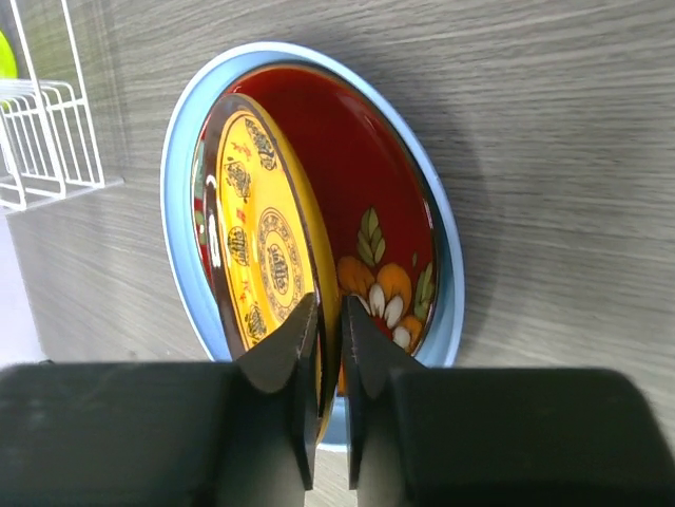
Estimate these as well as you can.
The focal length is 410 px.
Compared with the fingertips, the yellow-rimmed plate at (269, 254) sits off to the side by 2.6 centimetres left.
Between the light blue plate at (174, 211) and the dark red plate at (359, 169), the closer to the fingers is the dark red plate.
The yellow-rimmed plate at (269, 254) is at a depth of 16.9 centimetres.
